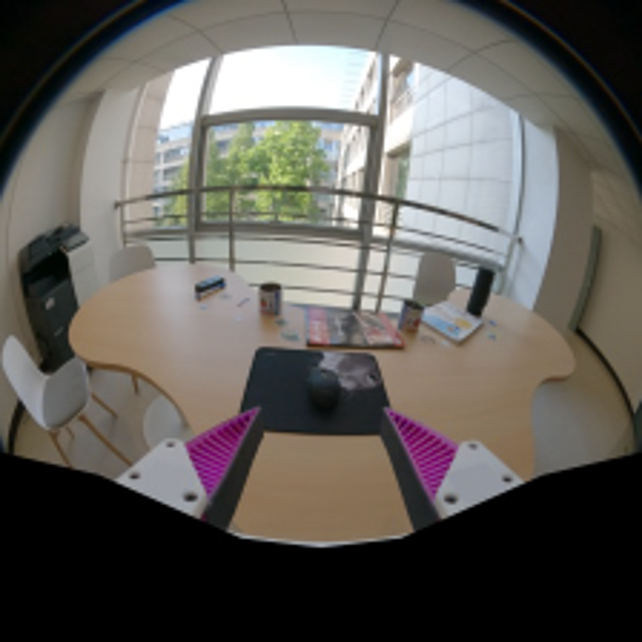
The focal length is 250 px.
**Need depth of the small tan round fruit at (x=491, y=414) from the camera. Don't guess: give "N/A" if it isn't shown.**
N/A

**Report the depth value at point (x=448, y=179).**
roughly 303.4 cm

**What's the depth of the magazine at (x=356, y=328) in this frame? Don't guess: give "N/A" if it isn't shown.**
roughly 74.4 cm

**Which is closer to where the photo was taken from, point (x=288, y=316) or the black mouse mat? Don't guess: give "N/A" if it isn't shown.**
the black mouse mat

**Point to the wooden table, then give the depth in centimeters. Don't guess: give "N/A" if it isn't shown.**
(x=173, y=331), 63.8 cm

